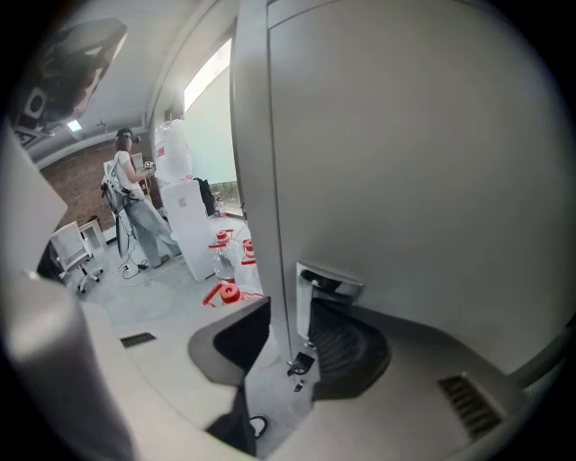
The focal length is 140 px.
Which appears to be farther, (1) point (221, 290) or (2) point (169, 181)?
(2) point (169, 181)

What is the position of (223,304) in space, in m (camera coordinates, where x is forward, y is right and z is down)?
(0.402, -0.224, 0.254)

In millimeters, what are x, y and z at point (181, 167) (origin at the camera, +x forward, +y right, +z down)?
(797, -801, -469)

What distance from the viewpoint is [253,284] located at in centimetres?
48.9

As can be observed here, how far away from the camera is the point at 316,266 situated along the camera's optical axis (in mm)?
96

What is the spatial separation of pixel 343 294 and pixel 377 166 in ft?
0.266

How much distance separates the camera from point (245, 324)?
0.216 feet

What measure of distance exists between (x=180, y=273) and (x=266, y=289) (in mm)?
1545

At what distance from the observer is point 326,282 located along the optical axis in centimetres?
9.0

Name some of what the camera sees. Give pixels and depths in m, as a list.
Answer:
- recessed metal latch (328, 281): 0.089 m

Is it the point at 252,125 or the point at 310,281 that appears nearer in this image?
the point at 252,125

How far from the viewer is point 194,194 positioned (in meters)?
0.865

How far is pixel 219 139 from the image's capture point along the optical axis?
1.162m

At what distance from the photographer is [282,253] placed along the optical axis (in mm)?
93

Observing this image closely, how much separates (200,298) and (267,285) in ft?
3.760

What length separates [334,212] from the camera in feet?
0.202

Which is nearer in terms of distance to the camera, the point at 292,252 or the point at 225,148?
the point at 292,252

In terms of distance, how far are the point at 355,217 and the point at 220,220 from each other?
4.975 ft
